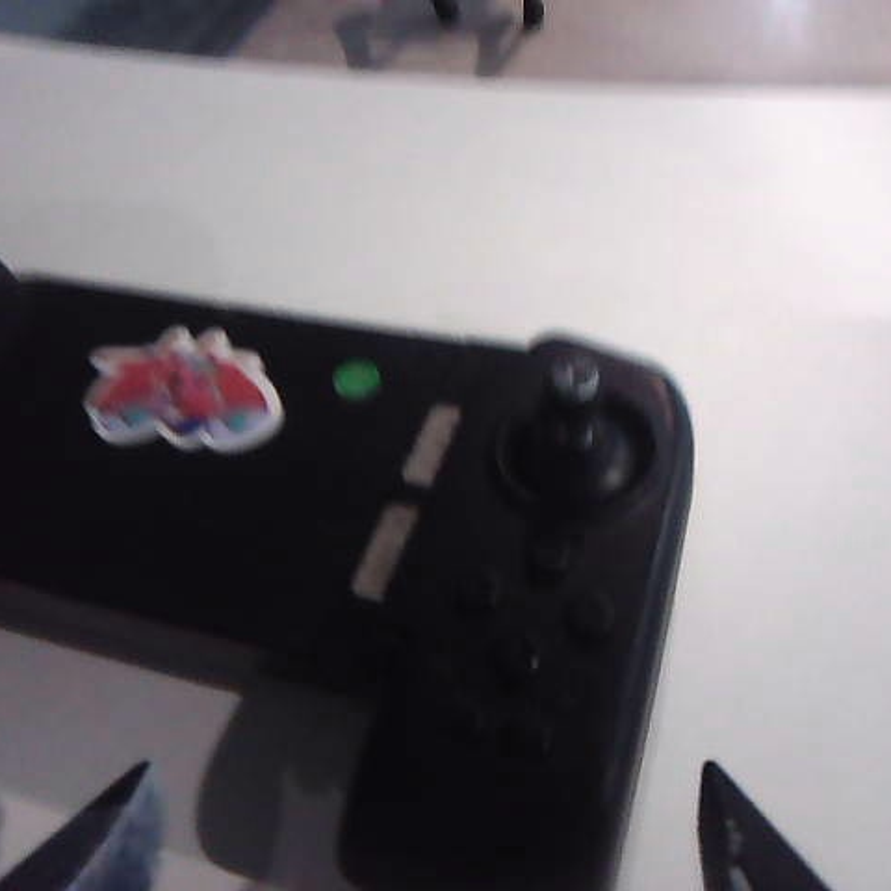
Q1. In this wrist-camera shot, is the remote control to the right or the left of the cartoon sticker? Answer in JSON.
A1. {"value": "right"}

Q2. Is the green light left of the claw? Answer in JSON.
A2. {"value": true}

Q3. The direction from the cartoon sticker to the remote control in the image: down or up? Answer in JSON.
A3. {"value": "down"}

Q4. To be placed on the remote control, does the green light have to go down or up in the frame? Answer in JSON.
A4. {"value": "down"}

